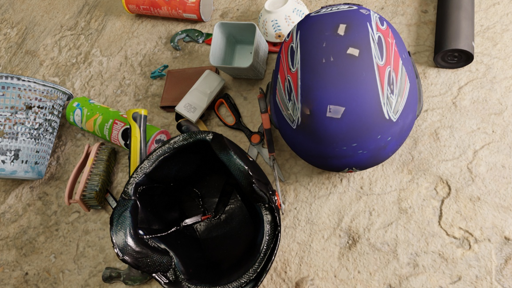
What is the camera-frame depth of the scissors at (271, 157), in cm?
72.1
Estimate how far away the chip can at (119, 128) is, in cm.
85.9
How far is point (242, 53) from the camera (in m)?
0.78
